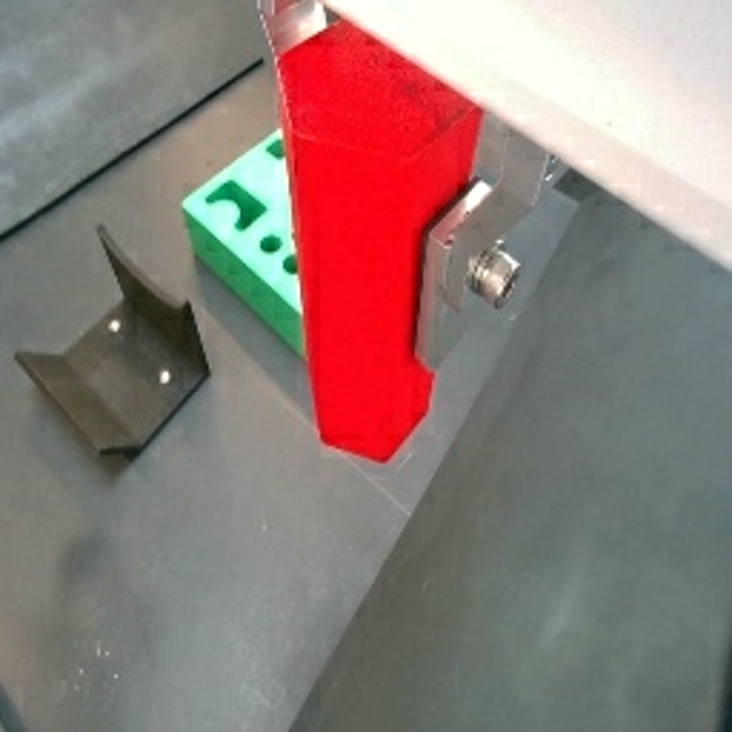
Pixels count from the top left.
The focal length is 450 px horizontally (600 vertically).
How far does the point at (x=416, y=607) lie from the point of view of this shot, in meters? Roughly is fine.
~0.28 meters
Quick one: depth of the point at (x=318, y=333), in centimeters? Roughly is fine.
~13 centimeters
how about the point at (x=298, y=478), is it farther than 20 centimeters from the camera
yes
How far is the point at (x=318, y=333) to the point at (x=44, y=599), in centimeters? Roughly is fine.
~32 centimeters
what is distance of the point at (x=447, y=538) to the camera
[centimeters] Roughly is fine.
~30 centimeters
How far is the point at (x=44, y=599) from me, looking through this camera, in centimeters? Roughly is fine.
~32 centimeters
